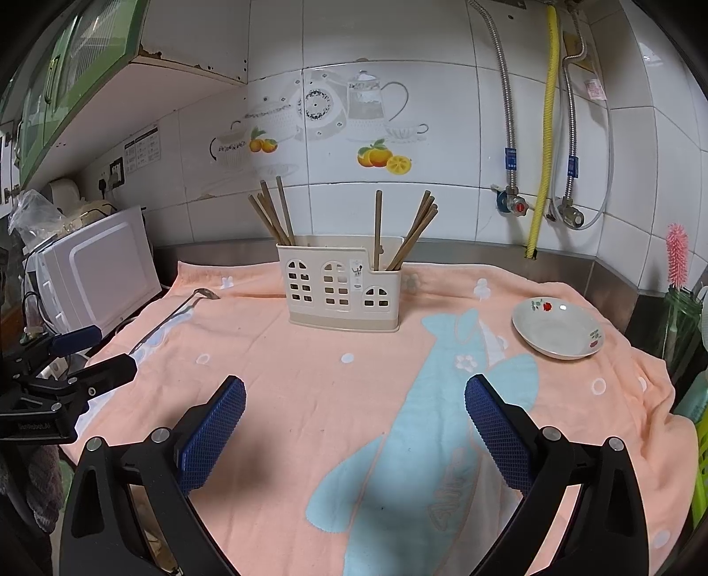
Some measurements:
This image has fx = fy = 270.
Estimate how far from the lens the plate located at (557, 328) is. 39.3 cm
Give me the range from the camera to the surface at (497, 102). 35.1 cm
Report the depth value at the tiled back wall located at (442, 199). 47.0 cm
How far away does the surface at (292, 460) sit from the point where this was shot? 24.4 cm
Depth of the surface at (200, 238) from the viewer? 59.6 cm
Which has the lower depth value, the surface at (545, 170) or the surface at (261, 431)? the surface at (261, 431)
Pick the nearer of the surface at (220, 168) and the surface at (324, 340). the surface at (324, 340)
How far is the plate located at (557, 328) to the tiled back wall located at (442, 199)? 32.4 cm
